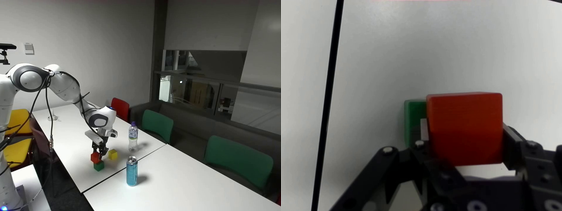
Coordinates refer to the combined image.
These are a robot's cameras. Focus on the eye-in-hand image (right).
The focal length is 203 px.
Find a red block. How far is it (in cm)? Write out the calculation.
Pixel: (465, 124)
Edge pixels: (428, 131), (502, 127)
Apparent size = sqrt((502 - 428)**2 + (131 - 127)**2) = 74 px
Actual size ~ 5.3 cm
Distance = focal length * actual size / apparent size = 203 * 5.3 / 74 = 14.5 cm
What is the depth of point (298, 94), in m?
0.220
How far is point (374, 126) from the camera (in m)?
0.232
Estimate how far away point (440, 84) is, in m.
0.240
